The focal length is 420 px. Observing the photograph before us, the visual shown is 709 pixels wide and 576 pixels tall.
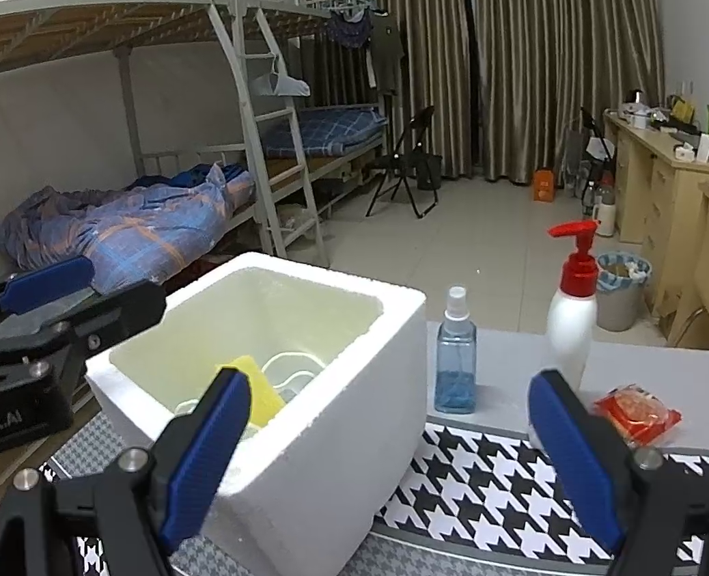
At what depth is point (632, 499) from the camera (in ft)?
0.209

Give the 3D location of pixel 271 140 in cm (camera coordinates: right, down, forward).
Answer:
(-68.5, -117.8, 319.5)

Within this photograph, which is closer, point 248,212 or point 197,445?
point 197,445

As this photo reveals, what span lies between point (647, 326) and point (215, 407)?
6.355 feet

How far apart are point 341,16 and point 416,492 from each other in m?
2.959

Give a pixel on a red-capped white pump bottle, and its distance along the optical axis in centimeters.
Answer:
(572, 316), 26.4 centimeters

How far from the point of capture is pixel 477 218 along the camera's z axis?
9.201 ft

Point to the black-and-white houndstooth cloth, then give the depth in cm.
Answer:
(497, 486), 30.0 cm

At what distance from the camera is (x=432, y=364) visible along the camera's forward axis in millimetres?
443

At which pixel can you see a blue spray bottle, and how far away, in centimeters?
[456,360], 35.4 centimeters

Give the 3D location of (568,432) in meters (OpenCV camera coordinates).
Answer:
(0.050, 0.035, 0.086)

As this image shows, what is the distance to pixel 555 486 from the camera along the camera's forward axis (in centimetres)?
28.6

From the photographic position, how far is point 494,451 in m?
0.332

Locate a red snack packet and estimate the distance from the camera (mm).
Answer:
(637, 415), 302 mm

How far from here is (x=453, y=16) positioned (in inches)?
117.69

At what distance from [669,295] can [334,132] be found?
264.9 cm

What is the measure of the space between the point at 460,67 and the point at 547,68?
0.771 m

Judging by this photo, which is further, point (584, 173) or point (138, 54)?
point (584, 173)

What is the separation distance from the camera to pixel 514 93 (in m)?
3.077

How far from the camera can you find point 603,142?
2455mm
